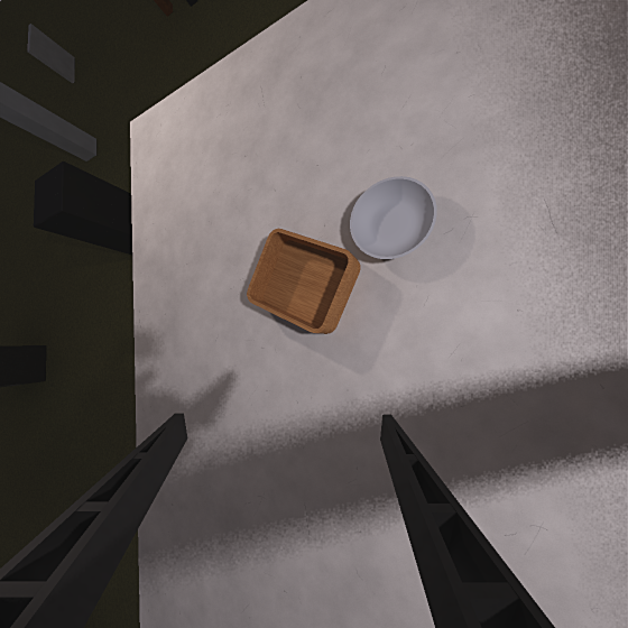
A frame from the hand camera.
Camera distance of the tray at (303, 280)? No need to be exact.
I'd say 38 cm.
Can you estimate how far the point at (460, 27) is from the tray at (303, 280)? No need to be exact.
Roughly 35 cm.
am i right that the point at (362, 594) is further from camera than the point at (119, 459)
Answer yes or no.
no
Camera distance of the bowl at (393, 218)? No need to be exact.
Estimated at 33 cm.
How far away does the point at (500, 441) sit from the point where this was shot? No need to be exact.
I'd estimate 27 cm.
